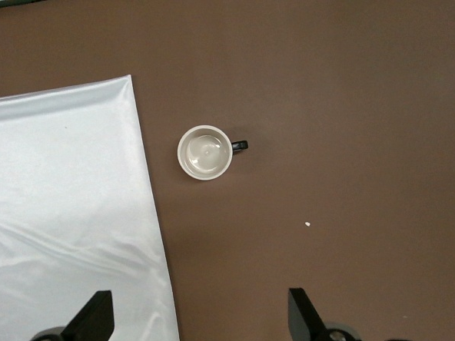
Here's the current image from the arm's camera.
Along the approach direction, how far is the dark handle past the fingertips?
I'd say 393 millimeters.

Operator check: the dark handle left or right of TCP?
right

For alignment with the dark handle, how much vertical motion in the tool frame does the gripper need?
Moving 88 millimeters up aligns it.

